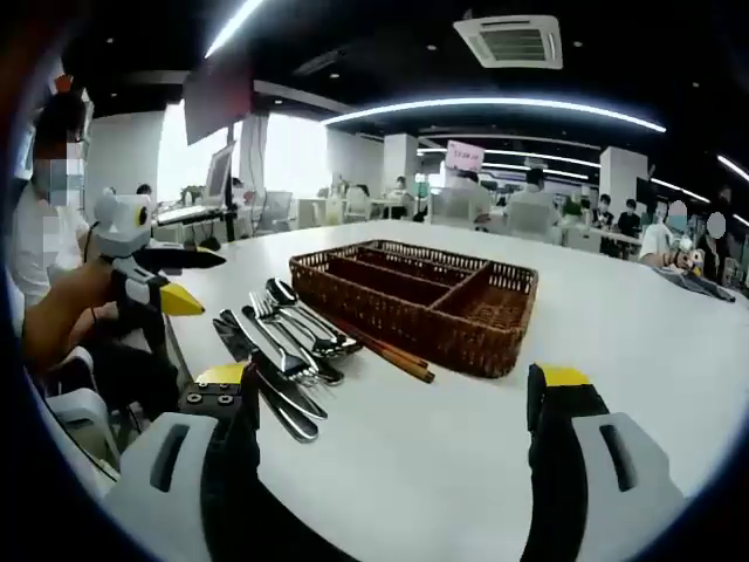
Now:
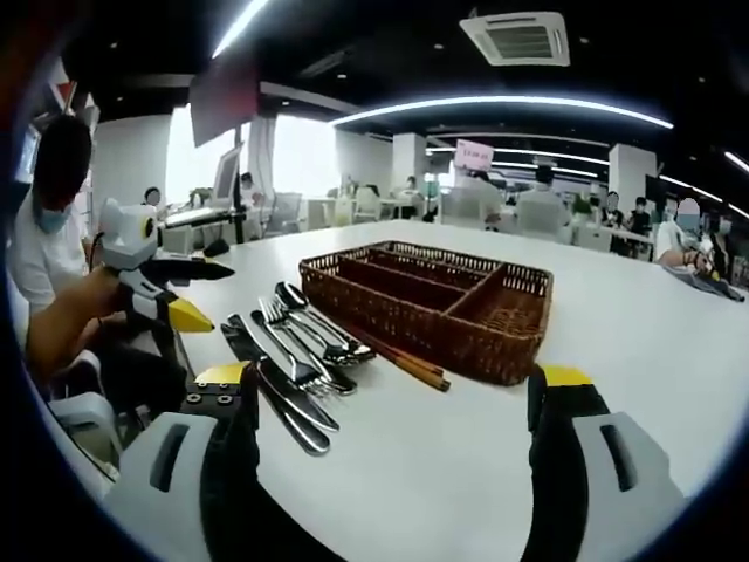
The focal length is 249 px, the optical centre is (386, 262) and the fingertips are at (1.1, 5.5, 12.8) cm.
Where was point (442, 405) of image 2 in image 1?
[428, 397]
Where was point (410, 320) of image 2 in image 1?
[396, 314]
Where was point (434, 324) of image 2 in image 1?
[419, 319]
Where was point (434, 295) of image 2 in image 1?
[421, 291]
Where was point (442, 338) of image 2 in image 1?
[427, 332]
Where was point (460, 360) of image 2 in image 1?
[444, 353]
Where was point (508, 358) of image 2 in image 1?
[491, 351]
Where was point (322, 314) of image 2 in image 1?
[311, 309]
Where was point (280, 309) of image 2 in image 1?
[270, 305]
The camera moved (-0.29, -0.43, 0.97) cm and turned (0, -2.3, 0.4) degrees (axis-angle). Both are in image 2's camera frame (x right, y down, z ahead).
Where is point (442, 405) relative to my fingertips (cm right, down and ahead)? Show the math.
In image 1: (428, 397)
Lens distortion: too large to triangulate
Depth by eye ≈ 18.1 cm
Right of the camera ≈ 4.8 cm
Down from the camera ≈ 12.1 cm
Offset = (right, down, depth) - fingertips = (4.8, 12.1, 18.1) - (1.1, 5.5, 12.8) = (3.7, 6.6, 5.3) cm
If I closed now, would that point be between the fingertips? no
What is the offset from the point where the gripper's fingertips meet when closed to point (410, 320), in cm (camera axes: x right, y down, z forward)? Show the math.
In image 1: (396, 314)
Lens distortion: small
With the camera's turn undone = (396, 314) rotated by (0, 2.3, -0.4) degrees = (406, 314)
Parallax in y = 314 - 320 = -6 px, too small to triangulate
Depth by eye ≈ 25.0 cm
Right of the camera = (x - centre x) · depth / focal length = (410 - 386) · 25.0 / 249 = 2.4 cm
Down from the camera = (y - centre y) · depth / focal length = (320 - 262) · 25.0 / 249 = 5.8 cm
Offset = (right, down, depth) - fingertips = (2.4, 5.8, 25.0) - (1.1, 5.5, 12.8) = (1.3, 0.3, 12.2) cm
If I closed now, would that point be between the fingertips? no
